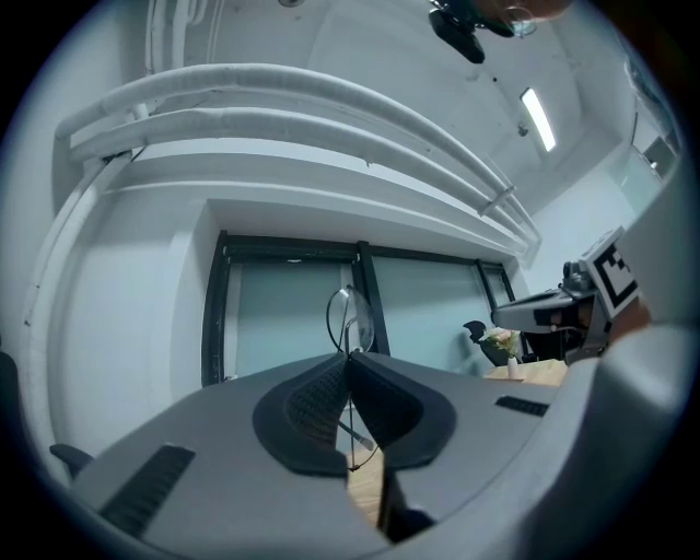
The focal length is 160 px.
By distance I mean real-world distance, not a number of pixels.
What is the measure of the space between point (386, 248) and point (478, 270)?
55.91 inches

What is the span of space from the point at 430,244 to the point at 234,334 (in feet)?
4.946

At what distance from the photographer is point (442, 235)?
1.181 meters

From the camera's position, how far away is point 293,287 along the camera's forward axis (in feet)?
3.041

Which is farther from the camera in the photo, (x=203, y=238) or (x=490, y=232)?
(x=490, y=232)

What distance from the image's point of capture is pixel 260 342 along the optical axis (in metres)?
0.751

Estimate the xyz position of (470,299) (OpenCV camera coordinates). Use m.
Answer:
(1.305, 0.233, 1.535)

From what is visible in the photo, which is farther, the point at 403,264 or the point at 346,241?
the point at 403,264

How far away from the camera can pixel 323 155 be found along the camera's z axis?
782 millimetres

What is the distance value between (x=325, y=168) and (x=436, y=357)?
4.816ft

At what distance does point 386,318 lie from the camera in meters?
1.071

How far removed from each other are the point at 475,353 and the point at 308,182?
1.954 m

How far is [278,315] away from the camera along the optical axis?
838mm

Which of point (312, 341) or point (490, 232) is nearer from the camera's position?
point (312, 341)

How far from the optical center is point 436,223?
1.183 meters

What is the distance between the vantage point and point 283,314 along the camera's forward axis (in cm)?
85.1

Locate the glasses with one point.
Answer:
(352, 317)

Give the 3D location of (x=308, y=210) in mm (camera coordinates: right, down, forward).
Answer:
(-205, -340, 789)
